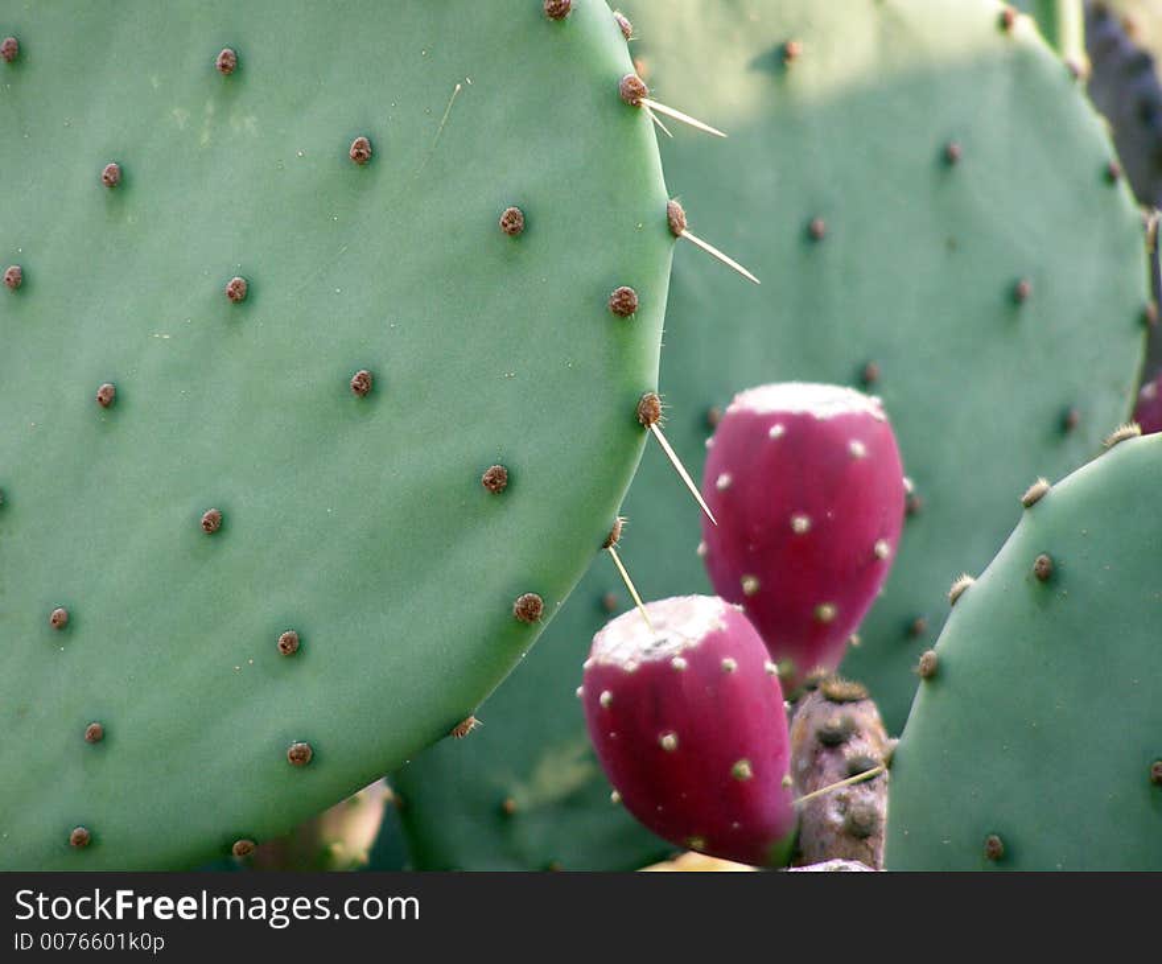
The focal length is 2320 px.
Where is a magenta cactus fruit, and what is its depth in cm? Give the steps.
Location: (803, 516)
Opposite edges: (798, 686), (806, 384)
Size in the image = √((806 − 798)² + (686 − 384)²) = 302 px
True size ≈ 6.3 cm
Distance from the camera = focal length × true size ÷ size in the image = 2320 × 6.3 ÷ 302 = 48.4 cm
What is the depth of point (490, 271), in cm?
43.3
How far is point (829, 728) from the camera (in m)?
0.489
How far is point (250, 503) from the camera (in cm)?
44.7
